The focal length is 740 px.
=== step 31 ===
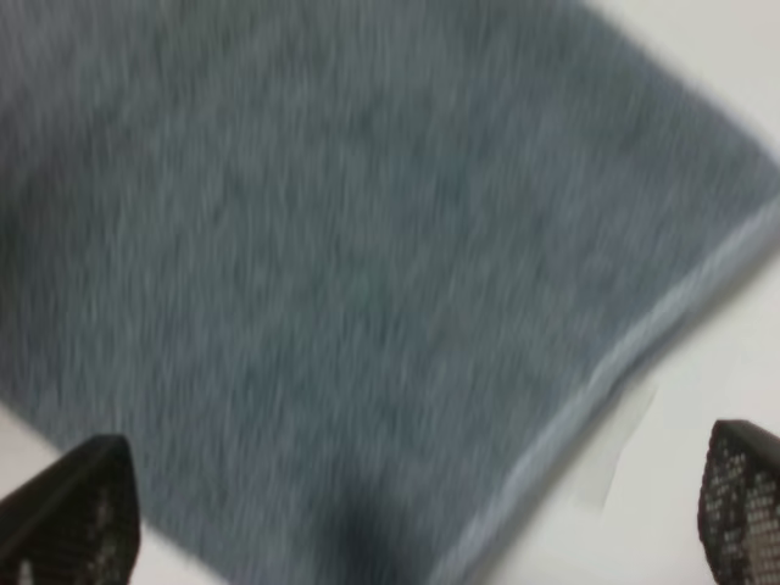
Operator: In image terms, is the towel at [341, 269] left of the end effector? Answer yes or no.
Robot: yes
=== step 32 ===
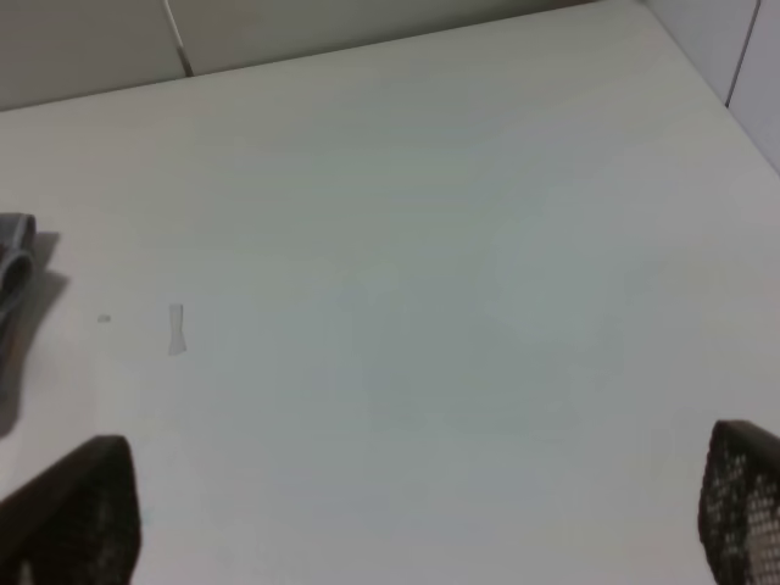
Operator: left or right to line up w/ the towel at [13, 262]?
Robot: left
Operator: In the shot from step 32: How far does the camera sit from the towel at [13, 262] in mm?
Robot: 490 mm
